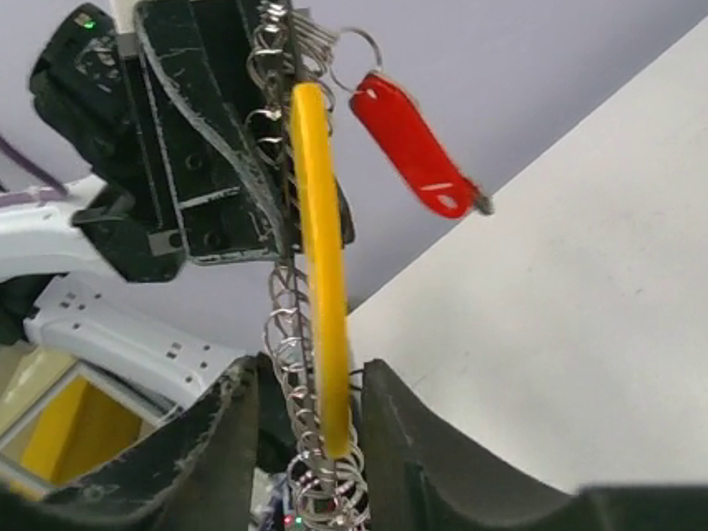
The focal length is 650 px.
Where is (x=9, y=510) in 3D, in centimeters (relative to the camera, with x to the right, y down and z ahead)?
(-2.0, 1.4, 3.6)

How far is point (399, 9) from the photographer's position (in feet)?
2.46

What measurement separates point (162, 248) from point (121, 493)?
20.0cm

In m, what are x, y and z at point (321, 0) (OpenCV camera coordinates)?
(-0.037, -0.296, 0.732)

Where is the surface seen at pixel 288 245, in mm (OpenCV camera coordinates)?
(-19, -6, 188)

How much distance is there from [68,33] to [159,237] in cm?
12.3

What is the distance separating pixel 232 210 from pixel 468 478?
6.41 inches

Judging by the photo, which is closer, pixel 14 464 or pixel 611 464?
pixel 611 464

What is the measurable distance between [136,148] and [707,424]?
1.250 ft

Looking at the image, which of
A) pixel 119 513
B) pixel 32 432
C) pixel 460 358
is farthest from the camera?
pixel 32 432

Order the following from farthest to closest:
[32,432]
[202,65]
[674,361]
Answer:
[32,432], [674,361], [202,65]

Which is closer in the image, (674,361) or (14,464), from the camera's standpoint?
(674,361)

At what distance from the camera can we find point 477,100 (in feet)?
2.66

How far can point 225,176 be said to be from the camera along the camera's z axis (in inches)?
9.11

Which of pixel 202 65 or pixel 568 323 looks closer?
pixel 202 65

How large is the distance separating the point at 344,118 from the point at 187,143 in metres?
0.57

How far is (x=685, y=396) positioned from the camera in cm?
43.7

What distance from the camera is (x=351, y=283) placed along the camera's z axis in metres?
0.90

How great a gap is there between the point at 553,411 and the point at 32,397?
2.06 m

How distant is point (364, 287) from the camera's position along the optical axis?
903 mm

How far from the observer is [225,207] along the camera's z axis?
231 mm

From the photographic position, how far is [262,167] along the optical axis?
19.8 cm

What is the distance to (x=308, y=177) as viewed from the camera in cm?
12.7
